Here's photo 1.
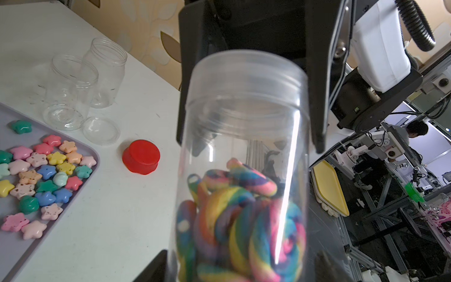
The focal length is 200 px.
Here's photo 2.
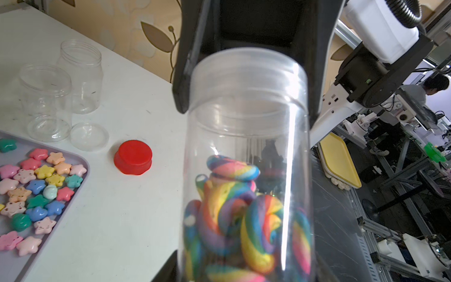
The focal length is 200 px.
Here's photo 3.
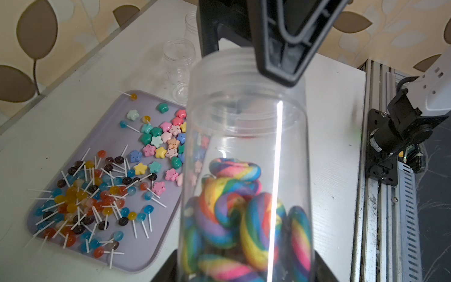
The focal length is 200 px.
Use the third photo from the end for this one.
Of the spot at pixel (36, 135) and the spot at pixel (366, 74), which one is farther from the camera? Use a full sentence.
Given the spot at pixel (366, 74) and the spot at pixel (36, 135), the farther one from the lens is the spot at pixel (36, 135).
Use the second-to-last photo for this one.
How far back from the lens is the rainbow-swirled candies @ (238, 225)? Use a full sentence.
From the lens, the rainbow-swirled candies @ (238, 225) are about 7.0 cm away.
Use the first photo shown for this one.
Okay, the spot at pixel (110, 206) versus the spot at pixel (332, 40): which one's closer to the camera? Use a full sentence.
Between the spot at pixel (110, 206) and the spot at pixel (332, 40), the lens is nearest to the spot at pixel (332, 40).
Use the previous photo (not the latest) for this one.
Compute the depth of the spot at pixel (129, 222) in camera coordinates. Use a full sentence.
The camera depth at the spot at pixel (129, 222) is 38.6 cm.
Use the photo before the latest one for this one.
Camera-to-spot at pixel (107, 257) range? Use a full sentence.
The camera's distance to the spot at pixel (107, 257) comes out to 34.1 cm.
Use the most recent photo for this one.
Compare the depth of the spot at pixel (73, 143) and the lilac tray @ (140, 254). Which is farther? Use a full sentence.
Of the spot at pixel (73, 143) and the lilac tray @ (140, 254), the one with the larger depth is the spot at pixel (73, 143).
